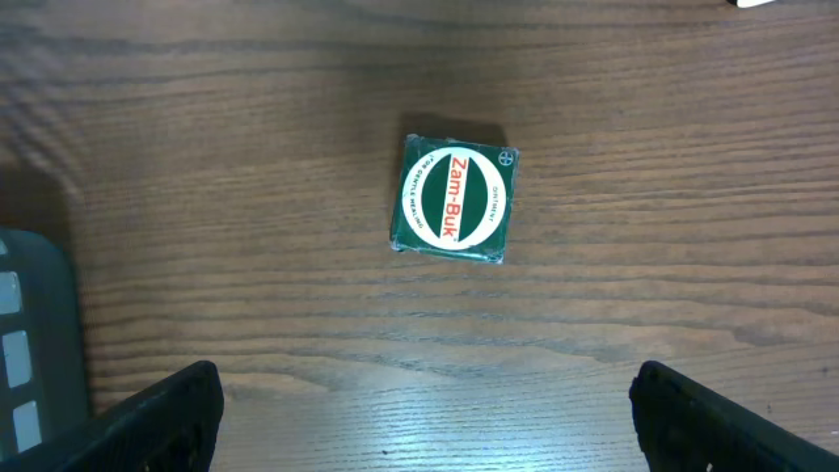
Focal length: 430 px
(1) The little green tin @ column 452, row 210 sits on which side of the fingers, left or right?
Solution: right
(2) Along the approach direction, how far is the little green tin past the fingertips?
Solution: 14.2 cm
